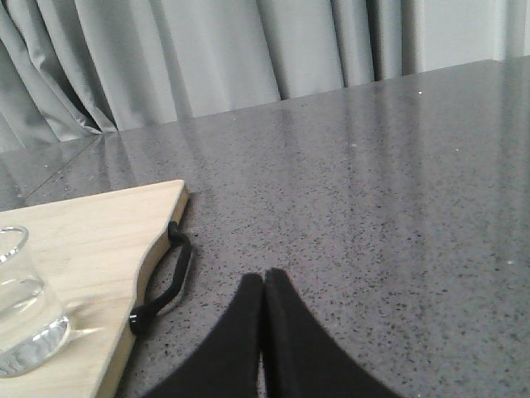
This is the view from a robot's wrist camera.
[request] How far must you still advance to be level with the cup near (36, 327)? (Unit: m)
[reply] About 0.073 metres.
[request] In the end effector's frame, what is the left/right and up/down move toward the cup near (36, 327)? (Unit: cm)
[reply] Left by 11.7 centimetres and down by 6.7 centimetres.
